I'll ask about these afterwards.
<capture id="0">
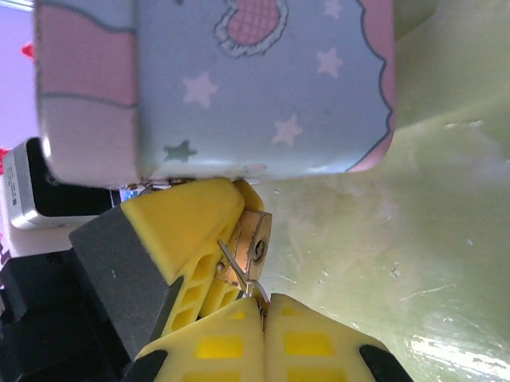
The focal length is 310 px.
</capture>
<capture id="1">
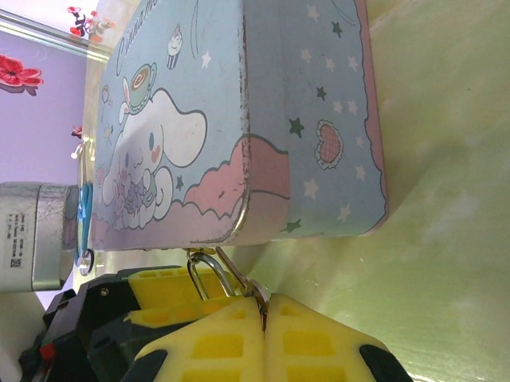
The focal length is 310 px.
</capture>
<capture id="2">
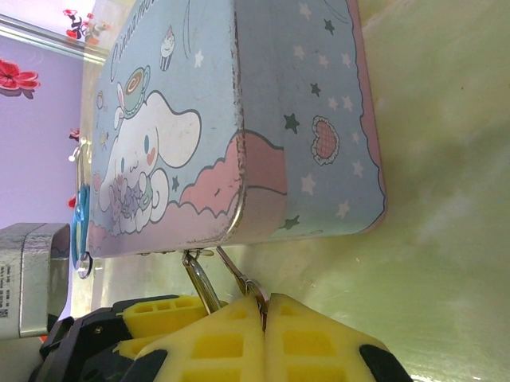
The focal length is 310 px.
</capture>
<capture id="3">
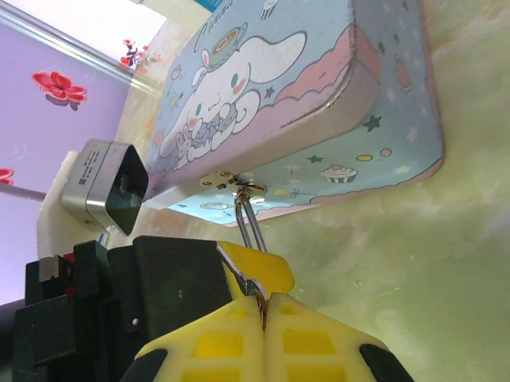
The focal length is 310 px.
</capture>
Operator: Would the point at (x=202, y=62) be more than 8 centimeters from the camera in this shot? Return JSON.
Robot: {"estimate": true}
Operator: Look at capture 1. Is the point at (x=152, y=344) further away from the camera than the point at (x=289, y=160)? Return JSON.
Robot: {"estimate": false}
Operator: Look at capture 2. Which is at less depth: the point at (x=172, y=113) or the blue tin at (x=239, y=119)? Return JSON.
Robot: {"estimate": "blue tin at (x=239, y=119)"}
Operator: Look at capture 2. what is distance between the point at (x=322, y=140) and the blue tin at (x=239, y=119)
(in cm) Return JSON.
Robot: {"estimate_cm": 3.3}
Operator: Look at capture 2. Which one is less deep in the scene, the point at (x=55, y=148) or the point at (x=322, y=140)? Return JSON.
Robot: {"estimate": "point at (x=322, y=140)"}
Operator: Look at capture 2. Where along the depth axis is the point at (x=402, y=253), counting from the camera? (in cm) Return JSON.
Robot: {"estimate_cm": 11.9}
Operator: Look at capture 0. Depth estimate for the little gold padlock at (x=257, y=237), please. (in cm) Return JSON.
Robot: {"estimate_cm": 11.6}
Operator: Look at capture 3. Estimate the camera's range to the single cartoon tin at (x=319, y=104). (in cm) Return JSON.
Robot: {"estimate_cm": 9.9}
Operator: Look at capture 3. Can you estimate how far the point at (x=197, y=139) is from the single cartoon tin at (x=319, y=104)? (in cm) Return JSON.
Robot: {"estimate_cm": 8.6}
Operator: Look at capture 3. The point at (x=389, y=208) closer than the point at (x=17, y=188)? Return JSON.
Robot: {"estimate": true}
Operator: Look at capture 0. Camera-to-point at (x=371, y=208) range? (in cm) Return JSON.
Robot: {"estimate_cm": 12.2}
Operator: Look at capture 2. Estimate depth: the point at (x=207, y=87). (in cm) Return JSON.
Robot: {"estimate_cm": 9.1}
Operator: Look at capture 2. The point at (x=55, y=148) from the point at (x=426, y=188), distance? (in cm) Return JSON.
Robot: {"estimate_cm": 84.4}
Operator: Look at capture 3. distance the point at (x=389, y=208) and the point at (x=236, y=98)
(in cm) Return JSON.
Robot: {"estimate_cm": 9.1}
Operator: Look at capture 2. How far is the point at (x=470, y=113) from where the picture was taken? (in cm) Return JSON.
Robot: {"estimate_cm": 10.4}
